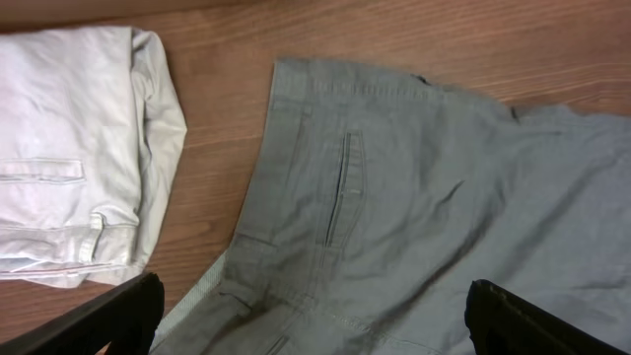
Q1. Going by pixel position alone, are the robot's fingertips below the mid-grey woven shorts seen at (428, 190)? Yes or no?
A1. Yes.

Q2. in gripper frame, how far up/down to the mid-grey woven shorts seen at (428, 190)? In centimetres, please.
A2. Move 10.5cm down.

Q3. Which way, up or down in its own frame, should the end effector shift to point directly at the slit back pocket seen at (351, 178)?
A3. You'd move down.

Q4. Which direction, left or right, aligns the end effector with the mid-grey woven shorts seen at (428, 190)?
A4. Right, as far as I can tell.

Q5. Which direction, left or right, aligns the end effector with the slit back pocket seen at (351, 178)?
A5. Right, as far as I can tell.

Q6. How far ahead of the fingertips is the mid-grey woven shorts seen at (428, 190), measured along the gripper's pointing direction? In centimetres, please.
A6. 25.7cm ahead.

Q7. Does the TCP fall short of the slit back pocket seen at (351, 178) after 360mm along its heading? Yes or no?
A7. No.

